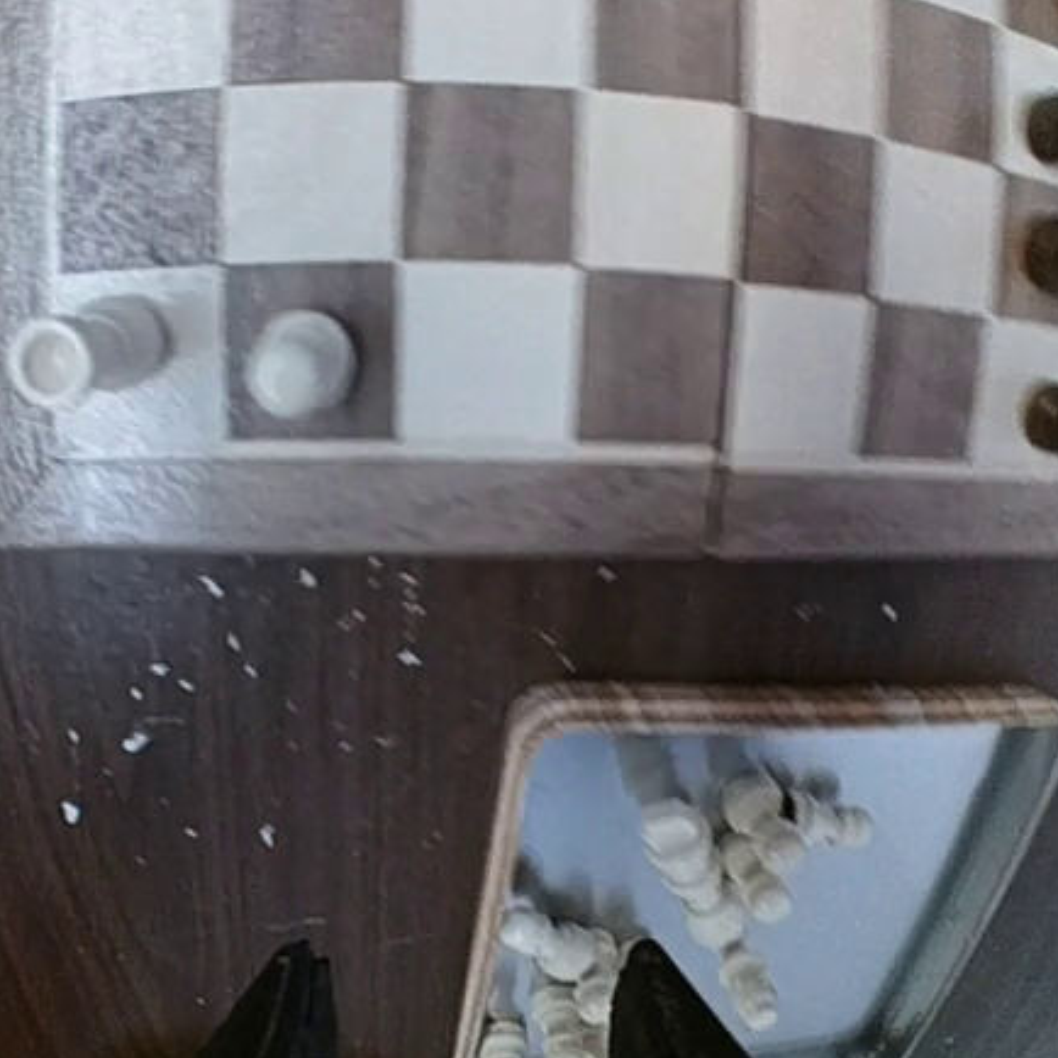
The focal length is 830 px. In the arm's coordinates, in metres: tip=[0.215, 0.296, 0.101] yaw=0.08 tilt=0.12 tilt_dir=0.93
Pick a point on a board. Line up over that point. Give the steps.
Board: pixel (398, 491)
Where the gripper would land: (434, 647)
Offset right in the image ≈ -0.007 m
Offset up in the image ≈ 0.044 m
Image right, in the arm's axes = (cos(yaw), sin(yaw)) = (cos(0.08), sin(0.08)) = (0.997, 0.080)
Image up, in the arm's axes = (-sin(yaw), cos(yaw)) = (-0.080, 0.997)
Move = offset right · image right + offset up · image up = -0.007 · (0.997, 0.080) + 0.044 · (-0.080, 0.997) = (-0.010, 0.043) m
Target = tip + move = (0.215, 0.296) + (-0.010, 0.043) = (0.205, 0.339) m
Length of the move = √((-0.010)² + 0.043²) = 0.044 m
Lined up before moving (within 0.02 m)? 0.044 ≥ 0.02, so no
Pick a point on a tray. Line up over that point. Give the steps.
Tray: pixel (508, 886)
Where the gripper would land: (434, 647)
Offset right in the image ≈ 0.015 m
Offset up in the image ≈ -0.061 m
Image right, in the arm's axes = (cos(yaw), sin(yaw)) = (cos(0.08), sin(0.08)) = (0.997, 0.080)
Image up, in the arm's axes = (-sin(yaw), cos(yaw)) = (-0.080, 0.997)
Move = offset right · image right + offset up · image up = 0.015 · (0.997, 0.080) + (-0.061) · (-0.080, 0.997) = (0.020, -0.060) m
Target = tip + move = (0.215, 0.296) + (0.020, -0.060) = (0.235, 0.236) m
Length of the move = √(0.020² + (-0.060)²) = 0.063 m
Lined up before moving (within 0.02 m)? 0.063 ≥ 0.02, so no
